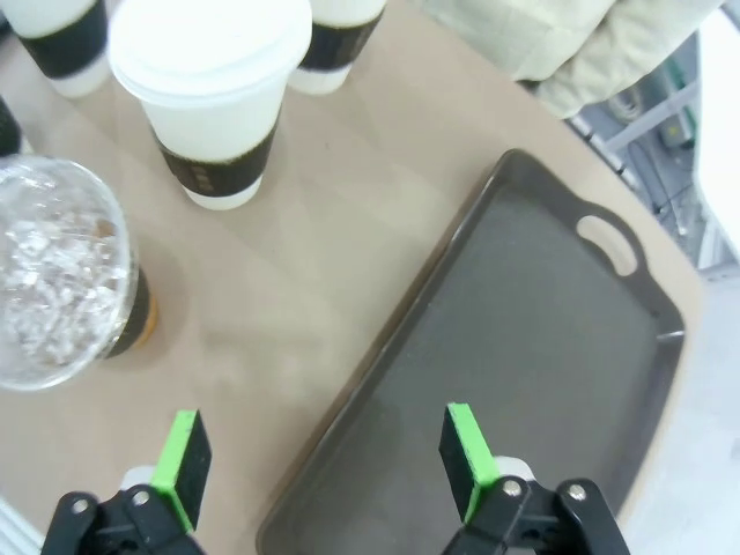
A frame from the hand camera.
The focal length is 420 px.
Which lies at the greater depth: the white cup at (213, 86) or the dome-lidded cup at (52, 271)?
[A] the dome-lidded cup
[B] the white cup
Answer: [B] the white cup
